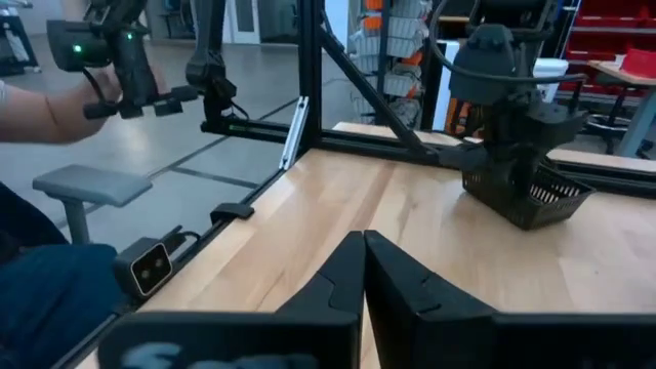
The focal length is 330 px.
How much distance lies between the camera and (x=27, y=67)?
359.7cm

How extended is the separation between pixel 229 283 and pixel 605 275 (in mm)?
422

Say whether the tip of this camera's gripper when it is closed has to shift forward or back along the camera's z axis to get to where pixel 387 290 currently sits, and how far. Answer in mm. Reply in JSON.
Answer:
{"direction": "back", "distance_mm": 34}

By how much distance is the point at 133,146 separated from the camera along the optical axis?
2692 millimetres

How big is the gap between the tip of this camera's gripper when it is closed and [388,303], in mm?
36

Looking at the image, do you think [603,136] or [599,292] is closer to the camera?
[599,292]

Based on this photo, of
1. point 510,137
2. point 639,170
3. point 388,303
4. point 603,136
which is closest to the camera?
point 388,303

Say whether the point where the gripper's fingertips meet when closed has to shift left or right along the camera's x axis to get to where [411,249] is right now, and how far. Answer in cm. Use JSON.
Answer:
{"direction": "right", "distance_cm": 9.2}

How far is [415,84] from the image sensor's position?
280.0 centimetres

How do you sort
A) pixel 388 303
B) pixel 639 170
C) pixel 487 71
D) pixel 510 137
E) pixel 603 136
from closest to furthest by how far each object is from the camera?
pixel 388 303, pixel 487 71, pixel 510 137, pixel 639 170, pixel 603 136

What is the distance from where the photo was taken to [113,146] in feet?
8.831

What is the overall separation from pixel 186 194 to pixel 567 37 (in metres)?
3.518

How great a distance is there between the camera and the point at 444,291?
0.065 meters

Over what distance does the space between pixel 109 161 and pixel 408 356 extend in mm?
2891

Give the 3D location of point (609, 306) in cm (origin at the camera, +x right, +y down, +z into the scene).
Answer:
(28.3, 12.2, 33.3)

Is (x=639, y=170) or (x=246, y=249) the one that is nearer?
(x=246, y=249)

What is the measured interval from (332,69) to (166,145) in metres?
2.485

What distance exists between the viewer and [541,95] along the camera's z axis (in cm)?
39.3

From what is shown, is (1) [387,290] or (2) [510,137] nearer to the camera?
(1) [387,290]

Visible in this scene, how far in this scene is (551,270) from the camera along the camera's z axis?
38.0cm

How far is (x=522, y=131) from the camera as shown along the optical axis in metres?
0.390

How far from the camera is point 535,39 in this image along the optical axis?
14.21 inches

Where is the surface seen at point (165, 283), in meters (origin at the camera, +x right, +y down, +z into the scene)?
(-0.181, 0.107, 0.363)

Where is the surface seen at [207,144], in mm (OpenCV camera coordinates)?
(-1004, -347, 2723)

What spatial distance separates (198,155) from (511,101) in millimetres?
2497

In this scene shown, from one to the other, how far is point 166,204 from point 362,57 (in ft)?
5.773

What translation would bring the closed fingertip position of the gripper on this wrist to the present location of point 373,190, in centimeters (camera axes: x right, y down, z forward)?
(6.1, -1.2, 43.4)
